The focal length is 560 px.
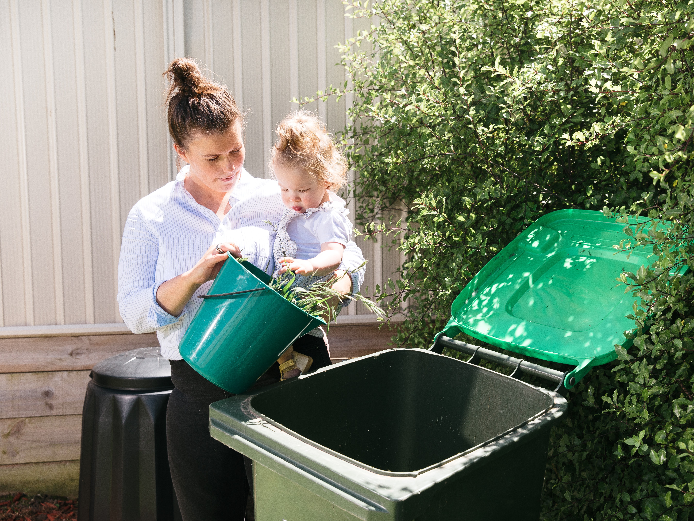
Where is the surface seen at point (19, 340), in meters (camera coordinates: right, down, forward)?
(-1.44, 0.35, 2.50)

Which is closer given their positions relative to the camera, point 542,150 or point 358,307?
point 542,150

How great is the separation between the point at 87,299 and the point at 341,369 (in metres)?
1.57

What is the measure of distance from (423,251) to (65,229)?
5.20 feet

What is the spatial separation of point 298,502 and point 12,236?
2.01 m

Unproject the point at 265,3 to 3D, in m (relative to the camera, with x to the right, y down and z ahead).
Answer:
(-0.36, -1.12, 2.46)

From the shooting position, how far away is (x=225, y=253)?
1.27 metres

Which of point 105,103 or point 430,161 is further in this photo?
point 105,103

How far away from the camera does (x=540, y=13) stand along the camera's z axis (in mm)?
1646

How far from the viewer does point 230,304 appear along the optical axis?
1.22 metres

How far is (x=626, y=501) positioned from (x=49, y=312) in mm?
2330

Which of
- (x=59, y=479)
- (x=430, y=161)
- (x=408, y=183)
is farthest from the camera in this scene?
(x=59, y=479)

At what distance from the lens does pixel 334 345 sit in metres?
2.65

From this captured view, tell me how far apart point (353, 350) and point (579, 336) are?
1435 millimetres

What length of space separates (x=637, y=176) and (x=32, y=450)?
2.68 m

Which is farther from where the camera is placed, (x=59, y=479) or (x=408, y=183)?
(x=59, y=479)

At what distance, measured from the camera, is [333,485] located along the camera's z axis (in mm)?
957

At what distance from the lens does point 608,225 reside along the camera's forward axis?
5.01 ft

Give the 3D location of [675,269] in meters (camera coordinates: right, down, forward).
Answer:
(0.68, 0.02, 1.16)

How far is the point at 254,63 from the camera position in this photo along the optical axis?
2.51m

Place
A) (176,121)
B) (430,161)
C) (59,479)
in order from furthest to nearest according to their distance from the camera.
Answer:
1. (59,479)
2. (430,161)
3. (176,121)

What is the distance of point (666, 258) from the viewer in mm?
1090

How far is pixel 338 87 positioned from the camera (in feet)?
8.40
